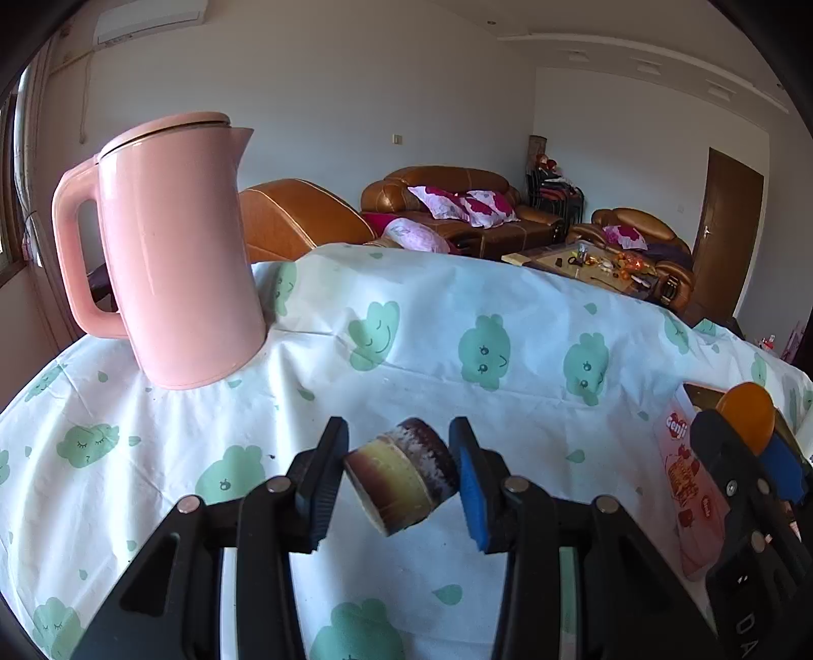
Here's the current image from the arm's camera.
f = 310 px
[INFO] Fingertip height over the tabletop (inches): 2
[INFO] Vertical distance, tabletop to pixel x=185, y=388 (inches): 0
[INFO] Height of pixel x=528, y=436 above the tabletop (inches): 0
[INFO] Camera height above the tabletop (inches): 6
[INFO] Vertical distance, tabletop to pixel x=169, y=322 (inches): 2
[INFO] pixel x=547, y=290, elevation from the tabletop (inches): 2
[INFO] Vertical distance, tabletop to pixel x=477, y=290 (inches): 2
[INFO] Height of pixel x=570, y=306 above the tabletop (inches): 2
